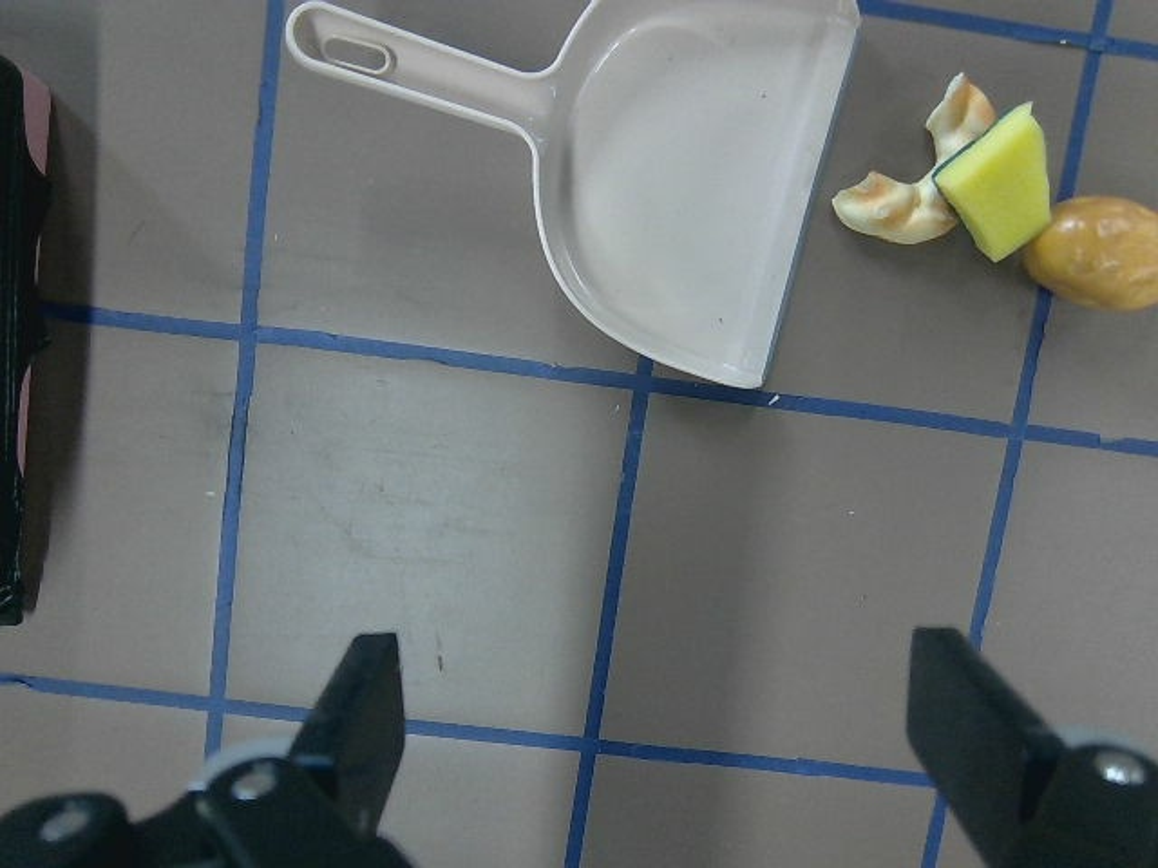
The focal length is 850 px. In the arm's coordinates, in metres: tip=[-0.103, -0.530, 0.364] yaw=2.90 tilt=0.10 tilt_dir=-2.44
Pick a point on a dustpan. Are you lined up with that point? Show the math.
Dustpan: at (697, 179)
Going straight down, the gripper lands at: (590, 422)
Gap right in the picture ~ 0.065 m
Gap up in the picture ~ 0.145 m
Picture right, in the arm's axes = (cos(yaw), sin(yaw)) = (cos(2.90), sin(2.90)) = (-0.971, 0.239)
Picture up, in the arm's axes = (-sin(yaw), cos(yaw)) = (-0.239, -0.971)
Move = gap right * picture right + gap up * picture up = 0.065 * (-0.971, 0.239) + 0.145 * (-0.239, -0.971) = (-0.098, -0.125) m
Goal = tip + move = (-0.103, -0.530) + (-0.098, -0.125) = (-0.201, -0.655) m
Length of the move = sqrt((-0.098)**2 + (-0.125)**2) = 0.159 m
Lined up (within 0.02 m)? 0.159 >= 0.02, so no
